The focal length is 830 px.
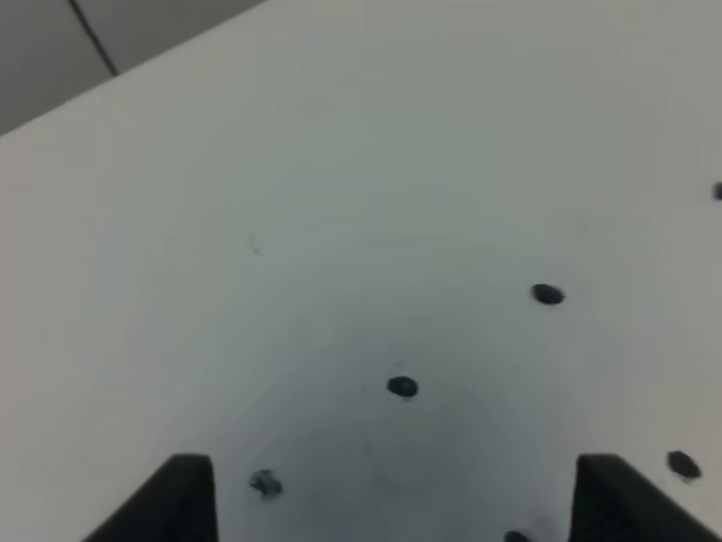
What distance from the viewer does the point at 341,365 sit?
13.13 inches

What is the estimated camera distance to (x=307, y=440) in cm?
32.4

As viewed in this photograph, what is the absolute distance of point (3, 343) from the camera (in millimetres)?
352

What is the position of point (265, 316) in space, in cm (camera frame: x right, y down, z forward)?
(-4.0, 1.9, 34.7)

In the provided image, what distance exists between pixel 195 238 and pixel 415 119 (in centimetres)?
11.2

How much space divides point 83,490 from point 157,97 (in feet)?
0.609

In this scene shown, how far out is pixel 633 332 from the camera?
0.327 metres

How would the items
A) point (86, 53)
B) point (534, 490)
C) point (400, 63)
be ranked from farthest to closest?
point (86, 53), point (400, 63), point (534, 490)

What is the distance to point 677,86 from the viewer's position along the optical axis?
36.5 cm

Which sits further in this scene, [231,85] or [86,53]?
[86,53]

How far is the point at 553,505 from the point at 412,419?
6.0 centimetres

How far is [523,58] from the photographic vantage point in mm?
380

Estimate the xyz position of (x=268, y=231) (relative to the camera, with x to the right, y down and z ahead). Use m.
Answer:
(-0.041, -0.017, 0.364)

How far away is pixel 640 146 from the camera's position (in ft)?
1.169

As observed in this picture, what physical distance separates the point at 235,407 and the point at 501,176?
14.9 cm

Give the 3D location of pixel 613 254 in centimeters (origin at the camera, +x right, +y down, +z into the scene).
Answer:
(10.4, -0.7, 34.1)

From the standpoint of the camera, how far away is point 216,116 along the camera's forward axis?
39.3cm

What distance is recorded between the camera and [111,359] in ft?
1.129

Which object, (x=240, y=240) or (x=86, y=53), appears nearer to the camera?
(x=240, y=240)

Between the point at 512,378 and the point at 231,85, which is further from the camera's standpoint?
the point at 231,85

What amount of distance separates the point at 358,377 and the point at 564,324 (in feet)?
0.279

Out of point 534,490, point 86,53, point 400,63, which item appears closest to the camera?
point 534,490
